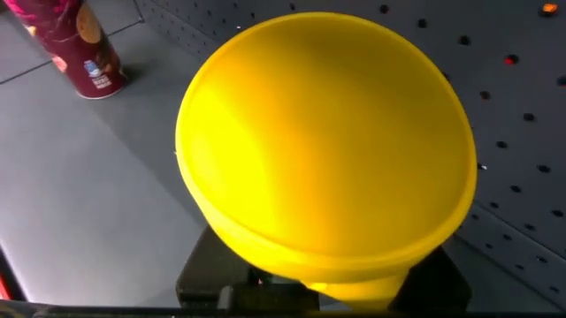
depth at the surface at 22,34	461mm.
front-most of the surface at 484,34, the surface at 103,165	The surface at 484,34.
the surface at 461,41–the surface at 494,247 distance	147mm.
the surface at 494,247 depth from viewpoint	202mm.
